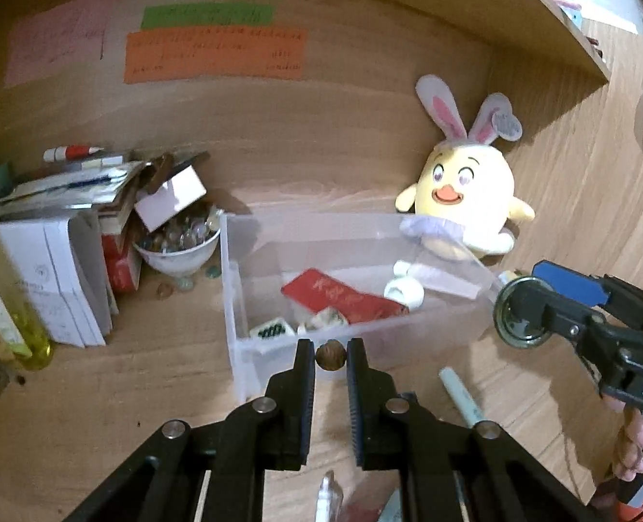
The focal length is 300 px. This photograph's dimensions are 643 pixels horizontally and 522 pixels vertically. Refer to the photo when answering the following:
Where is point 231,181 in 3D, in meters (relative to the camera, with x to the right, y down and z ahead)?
(-0.114, -0.102, 0.356)

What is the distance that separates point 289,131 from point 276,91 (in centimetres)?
5.6

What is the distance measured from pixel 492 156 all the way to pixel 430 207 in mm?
119

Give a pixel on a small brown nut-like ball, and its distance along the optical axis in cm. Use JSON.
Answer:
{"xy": [330, 356], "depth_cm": 11.7}

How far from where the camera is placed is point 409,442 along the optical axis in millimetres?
62

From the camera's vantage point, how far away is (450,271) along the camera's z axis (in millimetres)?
333

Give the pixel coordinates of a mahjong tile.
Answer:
[272, 330]

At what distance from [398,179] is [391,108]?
4.73 inches

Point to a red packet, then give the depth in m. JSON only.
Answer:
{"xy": [342, 297], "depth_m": 0.306}

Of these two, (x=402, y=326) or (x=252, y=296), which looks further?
(x=252, y=296)

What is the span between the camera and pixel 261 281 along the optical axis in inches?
12.83

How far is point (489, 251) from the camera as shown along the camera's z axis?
33.4 cm

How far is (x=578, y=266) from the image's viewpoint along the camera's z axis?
0.974 feet

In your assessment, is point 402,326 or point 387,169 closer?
point 402,326

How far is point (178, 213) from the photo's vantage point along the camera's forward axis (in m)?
0.295

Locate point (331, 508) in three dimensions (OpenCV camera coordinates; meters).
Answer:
(0.005, 0.166, 0.148)

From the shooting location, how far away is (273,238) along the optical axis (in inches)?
12.38

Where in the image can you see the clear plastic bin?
[255,348]

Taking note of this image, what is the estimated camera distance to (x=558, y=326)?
105 mm

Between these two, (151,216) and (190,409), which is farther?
(151,216)

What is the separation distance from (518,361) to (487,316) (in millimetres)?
93
